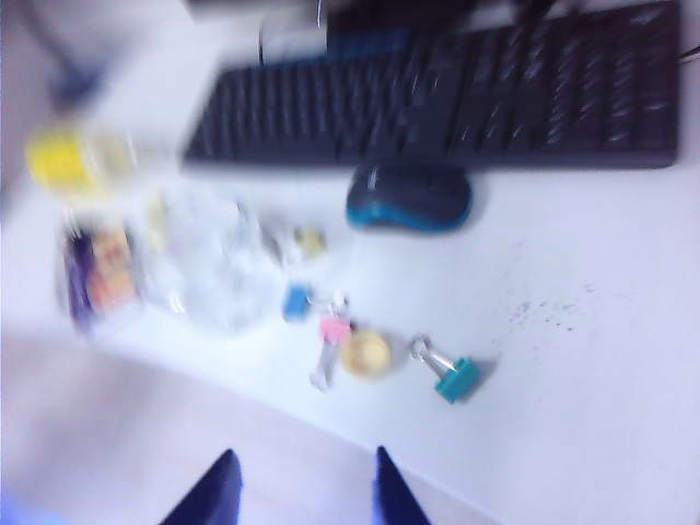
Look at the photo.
The side offset from the fingertips to the keyboard @ [574, 90] works out to 16 centimeters to the right.
The fingertips would draw even with the keyboard @ [574, 90] after a forward move of 31 centimeters.
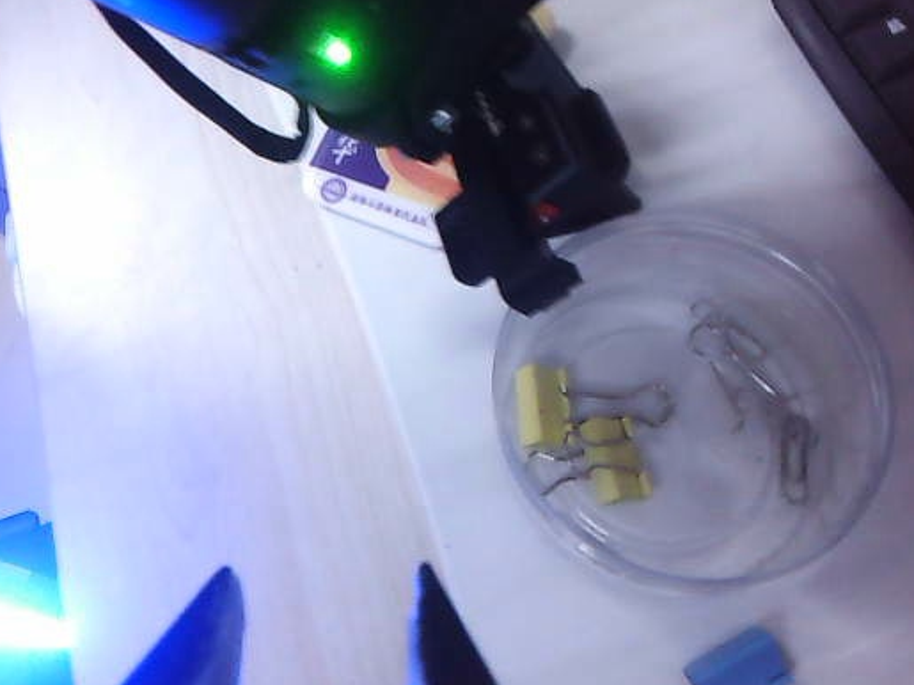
The side offset from the fingertips to the keyboard @ [872, 15] works out to 17 centimeters to the right.
The fingertips would draw even with the keyboard @ [872, 15] after a forward move of 24 centimeters.
